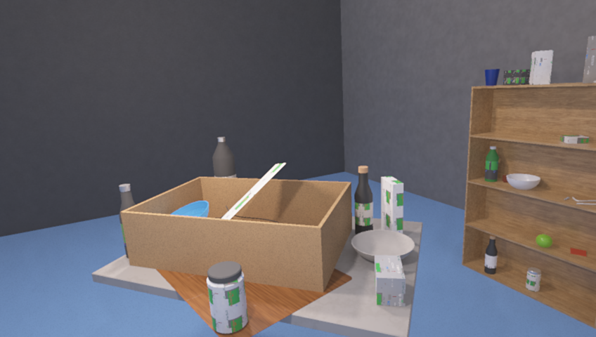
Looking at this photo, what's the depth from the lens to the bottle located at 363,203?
1.135 m
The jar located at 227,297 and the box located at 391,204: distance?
0.602 m
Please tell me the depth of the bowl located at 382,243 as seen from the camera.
1.080 m
